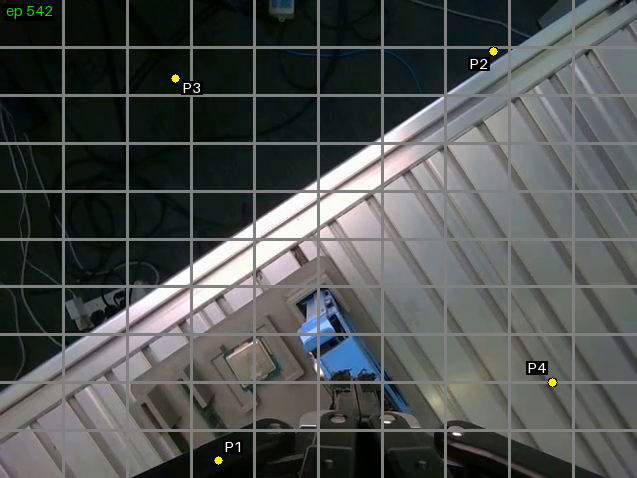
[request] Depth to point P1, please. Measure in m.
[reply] roughly 0.095 m
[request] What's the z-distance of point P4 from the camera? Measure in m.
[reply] roughly 0.353 m
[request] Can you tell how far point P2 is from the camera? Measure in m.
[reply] roughly 1.189 m
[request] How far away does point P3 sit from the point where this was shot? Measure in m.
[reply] roughly 1.143 m
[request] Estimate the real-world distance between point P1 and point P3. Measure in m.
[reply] roughly 1.241 m
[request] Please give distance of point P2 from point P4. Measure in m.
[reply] roughly 1.144 m
